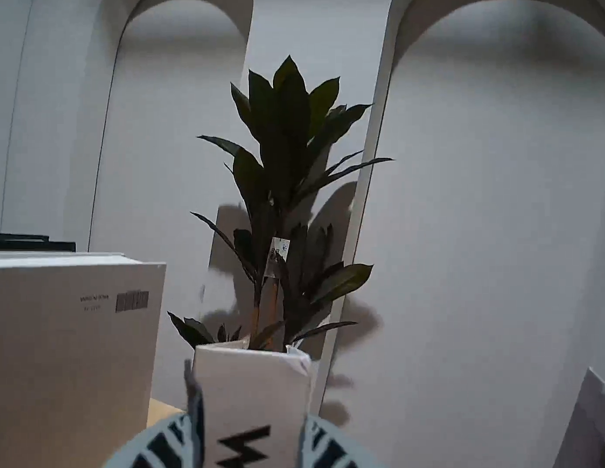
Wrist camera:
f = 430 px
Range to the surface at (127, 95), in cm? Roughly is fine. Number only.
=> 198
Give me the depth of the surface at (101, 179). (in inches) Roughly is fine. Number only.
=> 79
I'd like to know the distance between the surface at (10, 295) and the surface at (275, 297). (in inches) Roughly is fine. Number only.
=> 49
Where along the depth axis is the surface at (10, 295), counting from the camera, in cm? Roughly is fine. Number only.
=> 19
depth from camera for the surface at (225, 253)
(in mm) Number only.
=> 1587
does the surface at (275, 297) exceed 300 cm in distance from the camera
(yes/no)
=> No.
